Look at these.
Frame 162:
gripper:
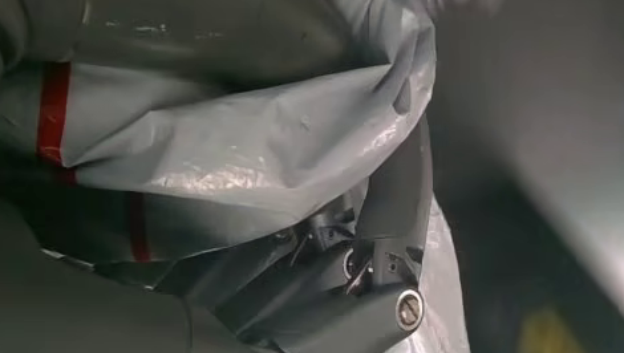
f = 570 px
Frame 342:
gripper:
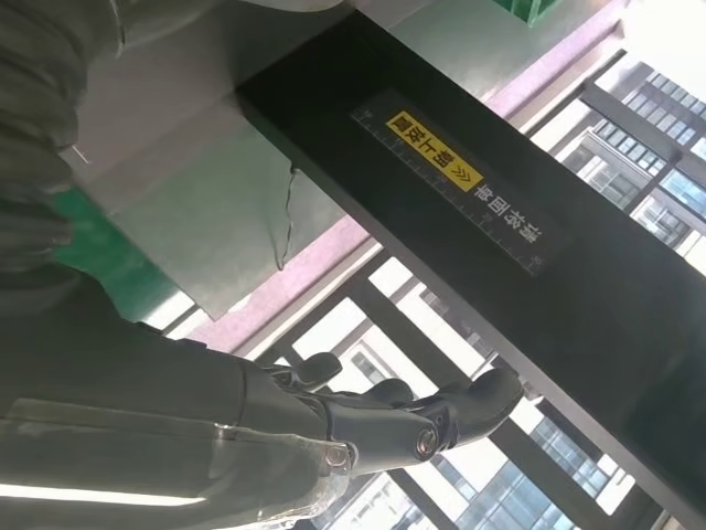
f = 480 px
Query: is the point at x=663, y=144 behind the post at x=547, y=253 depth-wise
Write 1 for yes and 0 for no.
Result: 1
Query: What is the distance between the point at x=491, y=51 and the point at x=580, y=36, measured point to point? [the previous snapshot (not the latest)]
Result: 0.069 m
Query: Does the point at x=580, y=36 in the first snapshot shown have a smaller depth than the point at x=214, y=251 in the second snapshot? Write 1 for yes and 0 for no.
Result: 1
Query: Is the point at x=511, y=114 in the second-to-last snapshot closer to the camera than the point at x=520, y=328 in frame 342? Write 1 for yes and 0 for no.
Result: 0
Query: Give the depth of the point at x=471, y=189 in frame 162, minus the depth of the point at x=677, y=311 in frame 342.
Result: 0.083 m
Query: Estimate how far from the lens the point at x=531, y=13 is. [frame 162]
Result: 0.324 m
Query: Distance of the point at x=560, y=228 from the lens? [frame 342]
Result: 0.341 m
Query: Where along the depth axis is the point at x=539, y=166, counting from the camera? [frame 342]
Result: 0.364 m
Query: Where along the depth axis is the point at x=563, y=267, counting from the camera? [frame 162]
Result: 0.336 m
